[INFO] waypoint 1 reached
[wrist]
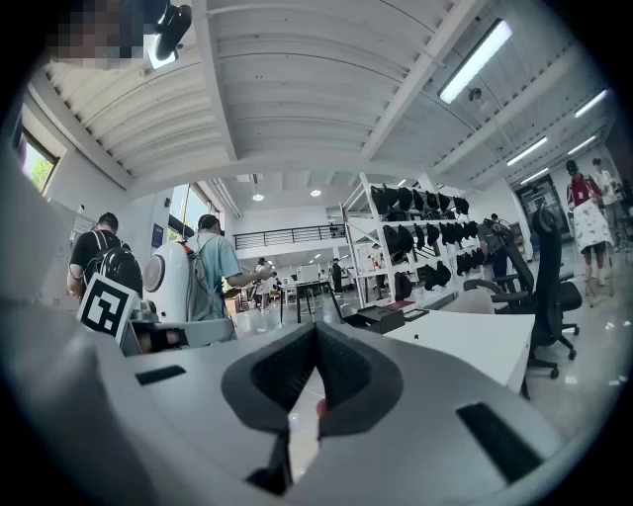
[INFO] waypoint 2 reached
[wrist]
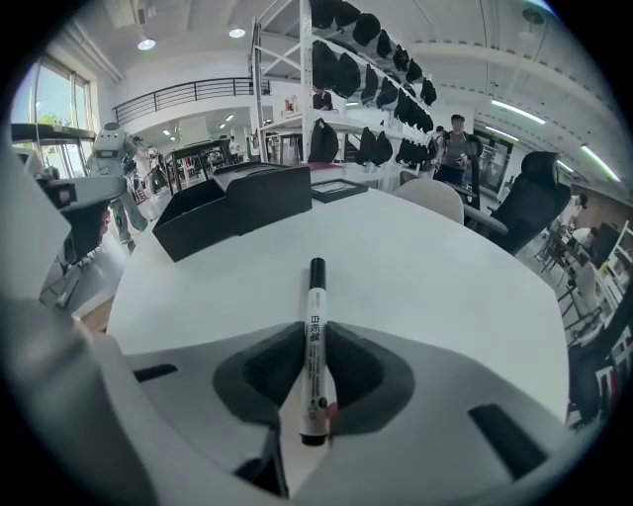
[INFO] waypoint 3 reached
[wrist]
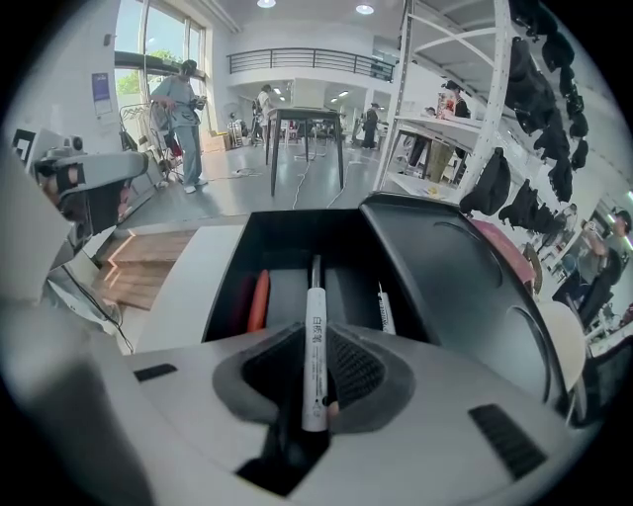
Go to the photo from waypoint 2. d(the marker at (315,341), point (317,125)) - 0.81 m
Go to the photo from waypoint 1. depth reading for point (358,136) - 1.83 m
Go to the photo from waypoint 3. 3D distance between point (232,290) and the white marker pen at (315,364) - 0.08 m
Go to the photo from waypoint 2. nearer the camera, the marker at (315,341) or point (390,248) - The marker at (315,341)
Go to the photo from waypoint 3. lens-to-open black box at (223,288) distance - 0.08 m
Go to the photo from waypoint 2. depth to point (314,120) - 0.58 m
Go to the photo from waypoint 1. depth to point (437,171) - 2.44 m
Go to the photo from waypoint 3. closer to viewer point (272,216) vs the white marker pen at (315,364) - The white marker pen at (315,364)
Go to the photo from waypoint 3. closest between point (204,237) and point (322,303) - Point (322,303)
